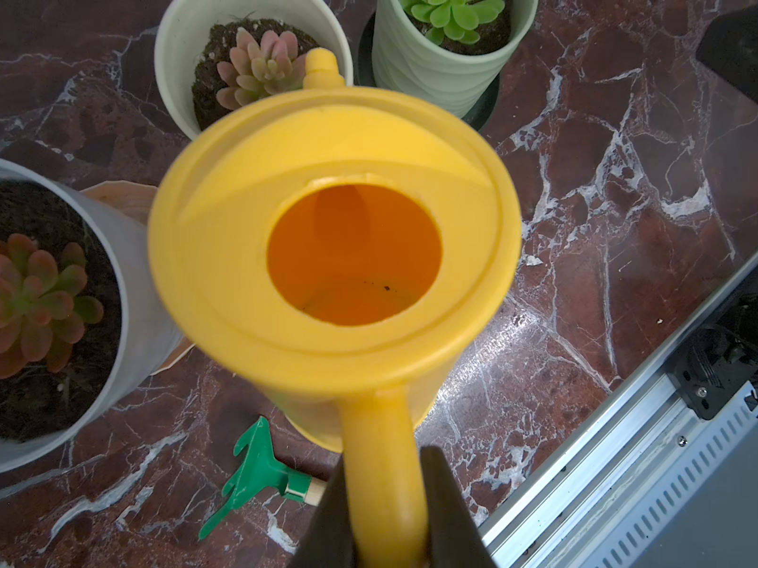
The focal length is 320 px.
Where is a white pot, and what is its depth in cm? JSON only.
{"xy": [189, 18], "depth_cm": 17.5}
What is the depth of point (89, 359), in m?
0.165
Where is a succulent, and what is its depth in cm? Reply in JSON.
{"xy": [22, 310], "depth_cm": 14.8}
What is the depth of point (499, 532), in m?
0.296
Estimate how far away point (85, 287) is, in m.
0.161
